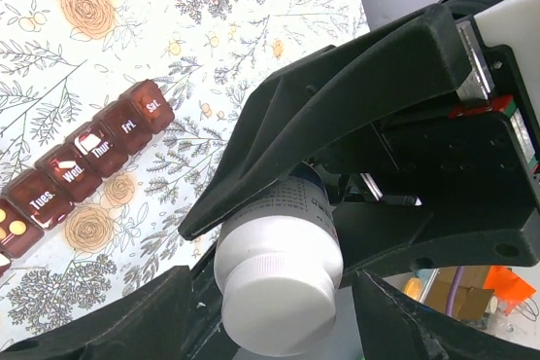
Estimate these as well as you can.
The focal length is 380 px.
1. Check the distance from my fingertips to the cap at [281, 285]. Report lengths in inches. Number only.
1.2
